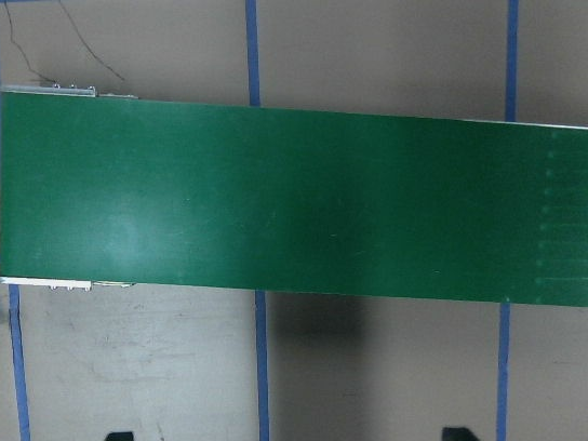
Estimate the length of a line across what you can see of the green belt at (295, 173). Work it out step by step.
True size ≈ 14.8 cm
Edge pixels: (290, 290), (299, 110)
Size in the image = √((299 - 290)² + (290 - 110)²) = 180 px
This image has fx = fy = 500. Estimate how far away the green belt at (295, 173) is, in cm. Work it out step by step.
Depth = focal length × true size / size in the image = 500 × 14.8 / 180 = 41.1 cm
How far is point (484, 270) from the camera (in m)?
0.42
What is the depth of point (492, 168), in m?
0.41
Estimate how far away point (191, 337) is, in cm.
50.0
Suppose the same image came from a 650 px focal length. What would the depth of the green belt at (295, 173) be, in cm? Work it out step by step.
Depth = focal length × true size / size in the image = 650 × 14.8 / 180 = 53.4 cm
